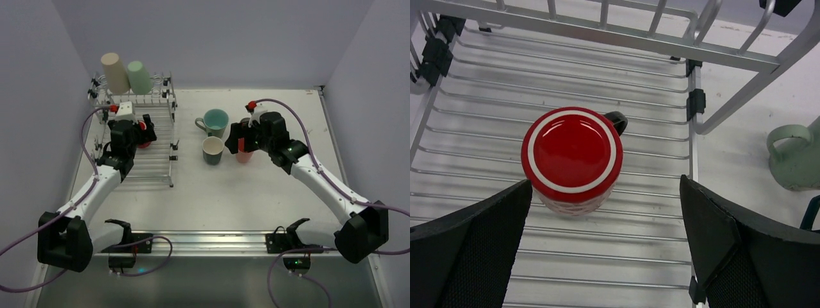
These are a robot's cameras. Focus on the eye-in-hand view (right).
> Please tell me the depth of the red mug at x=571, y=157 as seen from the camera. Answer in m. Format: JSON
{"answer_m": 0.196}
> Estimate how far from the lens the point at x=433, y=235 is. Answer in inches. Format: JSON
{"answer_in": 2.9}
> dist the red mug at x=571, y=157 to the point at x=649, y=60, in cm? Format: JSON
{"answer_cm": 27.1}
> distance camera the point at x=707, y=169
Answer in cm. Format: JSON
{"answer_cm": 35.1}
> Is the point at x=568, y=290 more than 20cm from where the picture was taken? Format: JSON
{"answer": true}
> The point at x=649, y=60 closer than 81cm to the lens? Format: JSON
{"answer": true}
